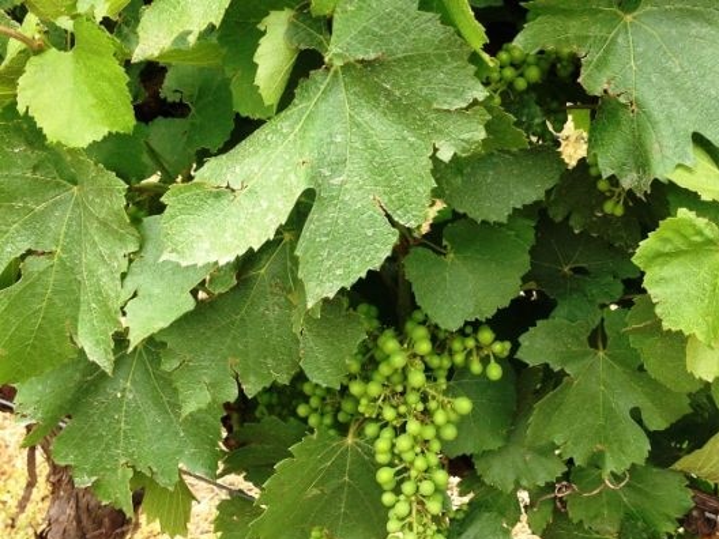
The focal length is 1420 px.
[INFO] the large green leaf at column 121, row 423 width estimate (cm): 12.9
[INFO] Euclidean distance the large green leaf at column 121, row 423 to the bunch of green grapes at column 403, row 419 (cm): 17.6
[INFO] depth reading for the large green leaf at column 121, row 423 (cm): 88.2
